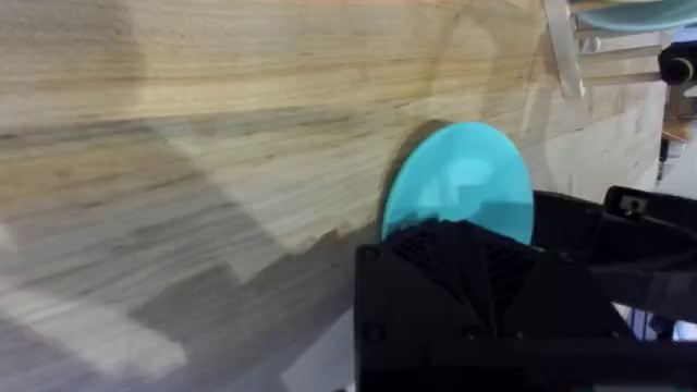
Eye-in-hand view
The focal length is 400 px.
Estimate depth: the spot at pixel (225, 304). Roughly 13.5 centimetres.
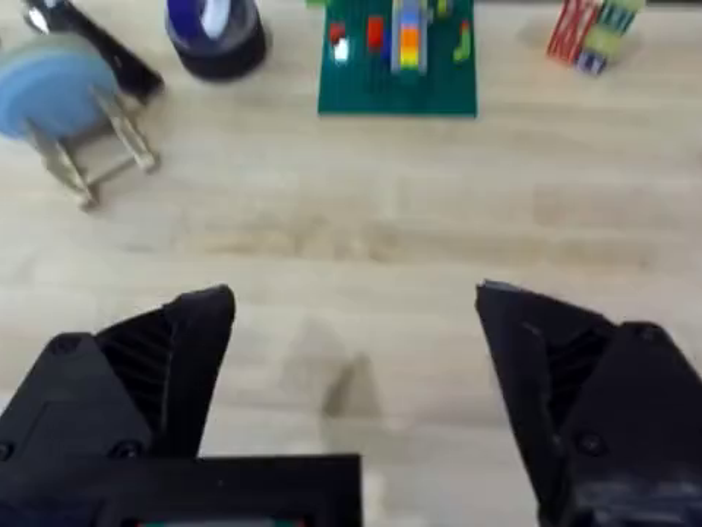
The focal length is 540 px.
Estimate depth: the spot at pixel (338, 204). Roughly 50.5 centimetres.
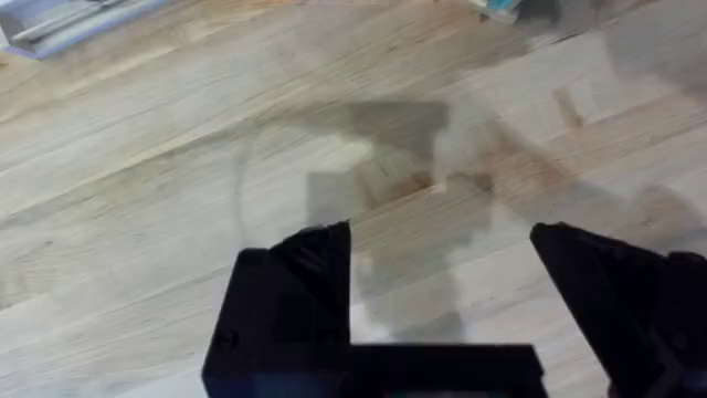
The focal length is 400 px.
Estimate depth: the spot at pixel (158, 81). Roughly 42.0 centimetres.
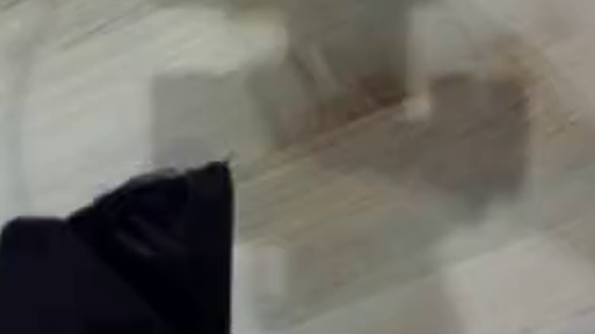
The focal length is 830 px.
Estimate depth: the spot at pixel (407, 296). Roughly 45.4 centimetres.
